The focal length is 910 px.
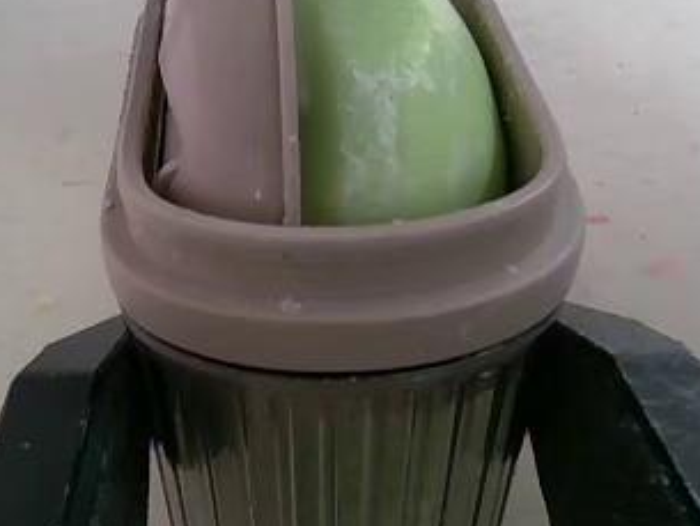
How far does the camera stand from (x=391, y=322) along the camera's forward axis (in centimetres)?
7.4

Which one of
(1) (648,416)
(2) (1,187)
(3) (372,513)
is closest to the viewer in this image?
(1) (648,416)

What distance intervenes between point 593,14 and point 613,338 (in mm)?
225

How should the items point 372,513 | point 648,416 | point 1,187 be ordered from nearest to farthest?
1. point 648,416
2. point 372,513
3. point 1,187

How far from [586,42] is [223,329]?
22.1 centimetres

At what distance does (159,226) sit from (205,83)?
1.4 cm

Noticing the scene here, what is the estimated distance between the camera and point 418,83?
0.08m

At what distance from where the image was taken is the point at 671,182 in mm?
218

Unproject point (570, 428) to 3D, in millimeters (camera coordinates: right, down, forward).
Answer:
(19, 14, 80)

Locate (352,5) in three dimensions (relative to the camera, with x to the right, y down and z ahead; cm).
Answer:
(0.0, -2.3, 8.1)

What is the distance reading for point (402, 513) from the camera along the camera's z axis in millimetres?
90

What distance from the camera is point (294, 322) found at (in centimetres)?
7.3

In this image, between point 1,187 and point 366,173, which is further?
point 1,187

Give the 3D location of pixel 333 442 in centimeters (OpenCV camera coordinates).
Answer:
(-0.2, 1.6, 8.2)

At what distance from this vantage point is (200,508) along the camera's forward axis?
0.09m

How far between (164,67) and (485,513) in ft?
0.18

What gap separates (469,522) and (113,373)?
0.136 ft

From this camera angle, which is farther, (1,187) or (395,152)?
(1,187)

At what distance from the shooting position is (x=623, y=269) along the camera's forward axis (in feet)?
0.64

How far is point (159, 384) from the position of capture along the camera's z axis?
7.9 centimetres

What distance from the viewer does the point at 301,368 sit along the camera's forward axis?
0.07 m

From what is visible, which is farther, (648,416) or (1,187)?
(1,187)
